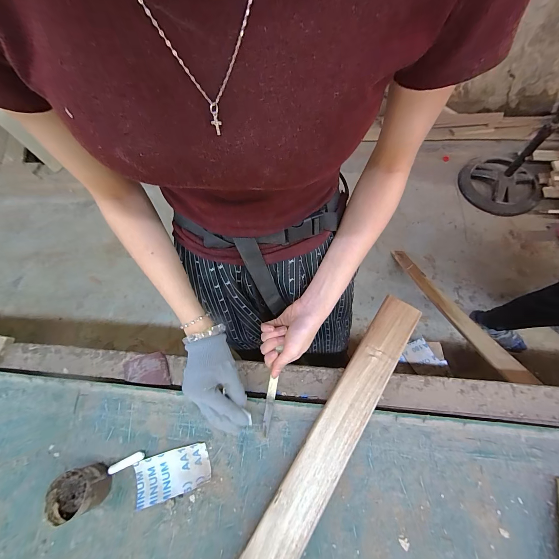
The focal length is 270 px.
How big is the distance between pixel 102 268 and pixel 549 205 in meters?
2.339

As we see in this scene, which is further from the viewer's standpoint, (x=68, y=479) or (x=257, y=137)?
(x=68, y=479)

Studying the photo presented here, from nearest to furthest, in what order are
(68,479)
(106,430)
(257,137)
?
1. (257,137)
2. (68,479)
3. (106,430)

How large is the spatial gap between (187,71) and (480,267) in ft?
5.024

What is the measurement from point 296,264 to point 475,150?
1.712 meters

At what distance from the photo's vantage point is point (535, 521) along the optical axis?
0.314 metres

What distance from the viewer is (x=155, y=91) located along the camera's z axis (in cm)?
14.3

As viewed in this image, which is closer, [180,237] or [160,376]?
[180,237]

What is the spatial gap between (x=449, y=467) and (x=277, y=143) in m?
0.440

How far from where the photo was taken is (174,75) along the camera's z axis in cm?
13.8

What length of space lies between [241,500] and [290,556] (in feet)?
0.275

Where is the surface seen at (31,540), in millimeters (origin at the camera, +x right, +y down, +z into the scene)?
(-319, 337, 343)

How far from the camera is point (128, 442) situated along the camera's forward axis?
1.271 ft

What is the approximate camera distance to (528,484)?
330 millimetres

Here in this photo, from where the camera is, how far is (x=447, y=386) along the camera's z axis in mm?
400

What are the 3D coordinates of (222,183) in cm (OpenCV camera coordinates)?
(-4.0, -6.8, 19.2)

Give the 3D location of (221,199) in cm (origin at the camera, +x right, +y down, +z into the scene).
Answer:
(-5.6, -7.8, 26.5)

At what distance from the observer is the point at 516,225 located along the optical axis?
1328 mm

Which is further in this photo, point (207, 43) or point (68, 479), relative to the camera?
point (68, 479)

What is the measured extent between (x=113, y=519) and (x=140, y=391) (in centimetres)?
15.7

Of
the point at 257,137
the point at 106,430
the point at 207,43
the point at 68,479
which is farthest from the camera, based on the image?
the point at 106,430

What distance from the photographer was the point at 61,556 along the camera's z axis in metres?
0.336

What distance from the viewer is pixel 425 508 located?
12.92 inches
